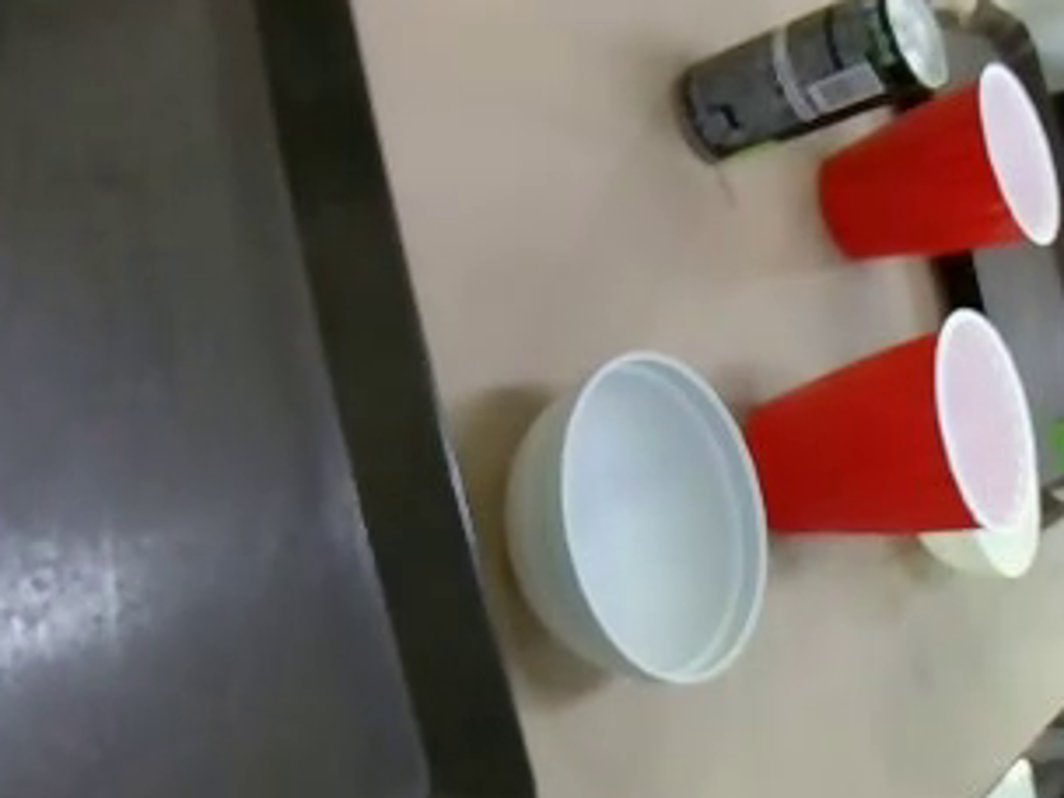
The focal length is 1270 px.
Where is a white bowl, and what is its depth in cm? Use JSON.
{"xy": [635, 498], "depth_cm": 46.2}
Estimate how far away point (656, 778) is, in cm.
46.9
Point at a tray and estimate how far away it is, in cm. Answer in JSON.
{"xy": [64, 673], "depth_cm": 28.6}
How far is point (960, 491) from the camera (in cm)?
47.7
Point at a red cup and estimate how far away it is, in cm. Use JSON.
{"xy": [960, 176], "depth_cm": 56.4}
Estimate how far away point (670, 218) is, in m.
0.532
